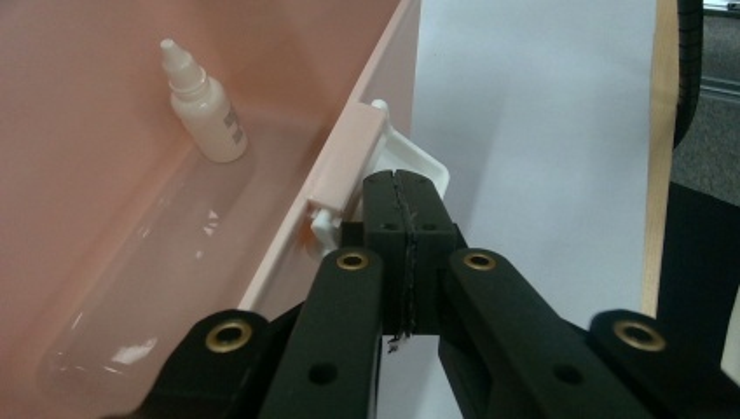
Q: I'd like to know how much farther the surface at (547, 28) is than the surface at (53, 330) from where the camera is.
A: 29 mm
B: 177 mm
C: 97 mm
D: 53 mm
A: C
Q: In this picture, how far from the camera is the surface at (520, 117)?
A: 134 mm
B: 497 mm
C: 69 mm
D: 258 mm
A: D
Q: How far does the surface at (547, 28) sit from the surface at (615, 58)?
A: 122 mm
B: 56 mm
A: B
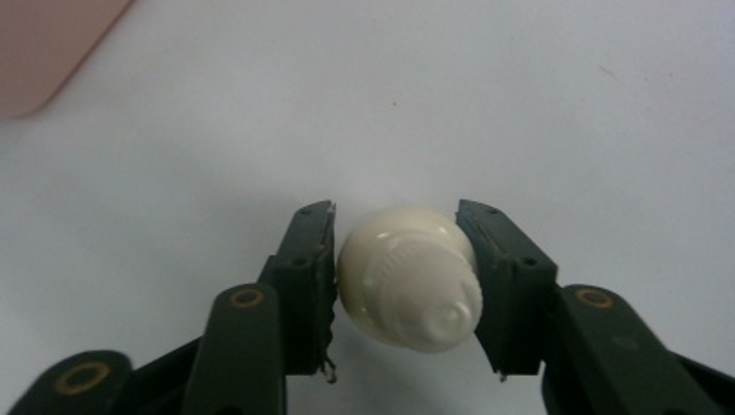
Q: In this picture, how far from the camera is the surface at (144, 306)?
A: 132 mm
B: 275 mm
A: A
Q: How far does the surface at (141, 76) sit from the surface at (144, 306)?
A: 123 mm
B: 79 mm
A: B
